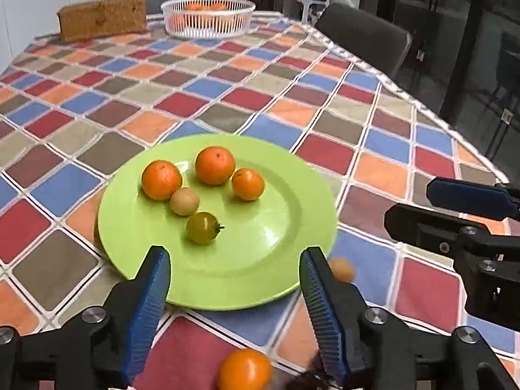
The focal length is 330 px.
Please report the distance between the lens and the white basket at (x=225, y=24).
75.5 cm

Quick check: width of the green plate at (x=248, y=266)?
20.7 cm

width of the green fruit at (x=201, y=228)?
2.6 cm

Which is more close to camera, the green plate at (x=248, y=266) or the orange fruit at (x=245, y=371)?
the orange fruit

